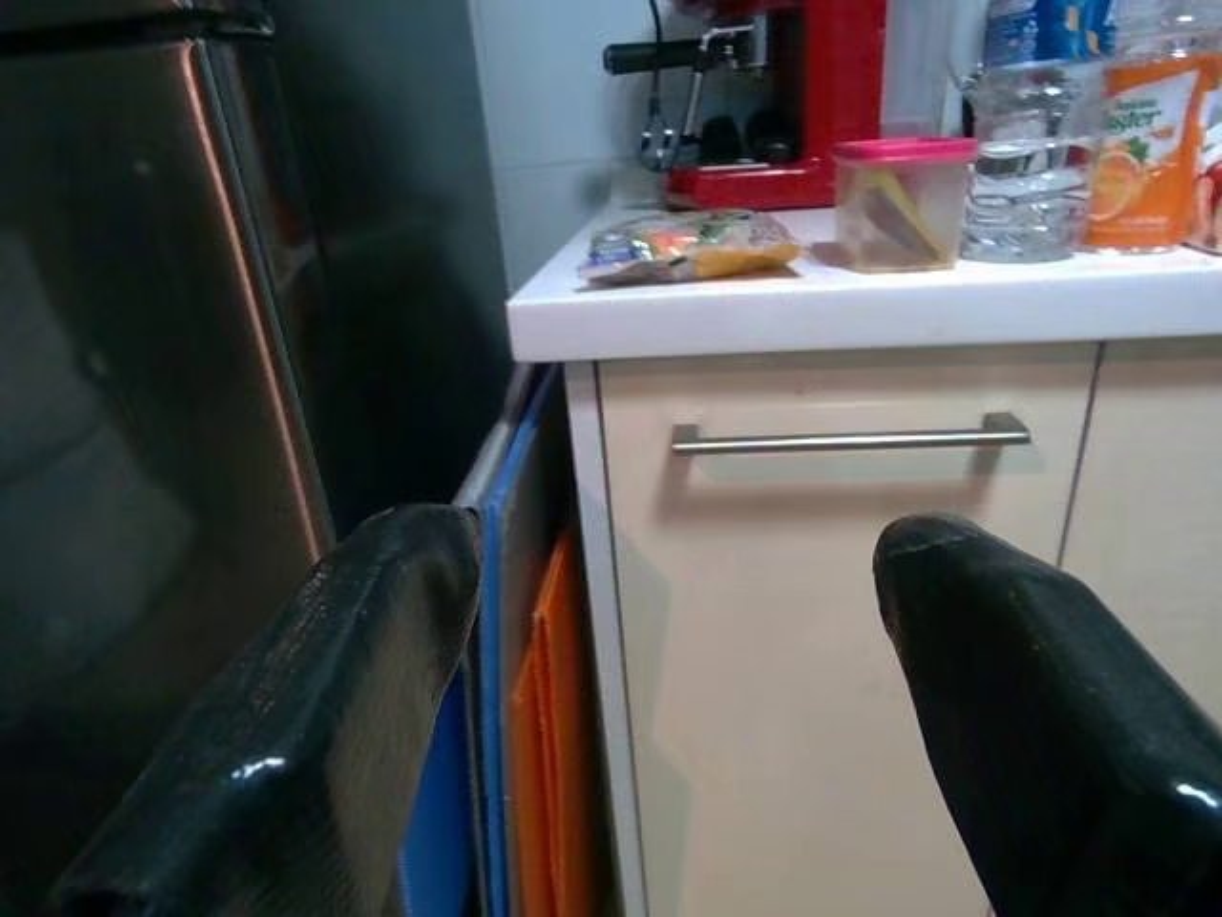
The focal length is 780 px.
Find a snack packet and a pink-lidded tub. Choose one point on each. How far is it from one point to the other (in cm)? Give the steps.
Snack packet: at (688, 245), depth ≈ 44.3 cm
Pink-lidded tub: at (904, 201), depth ≈ 42.5 cm
Difference in the image plane ≈ 12.0 cm
Depth difference = 44.3 − 42.5 = 1.8 cm
Total distance = √(difference in the image plane² + depth difference²) = √(12.0² + 1.8²) = 12.1 cm
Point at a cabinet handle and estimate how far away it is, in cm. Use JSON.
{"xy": [850, 440], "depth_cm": 46.0}
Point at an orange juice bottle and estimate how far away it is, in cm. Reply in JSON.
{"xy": [1146, 136], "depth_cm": 41.2}
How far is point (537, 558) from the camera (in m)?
0.503
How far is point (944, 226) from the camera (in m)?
0.429
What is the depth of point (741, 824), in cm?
62.7
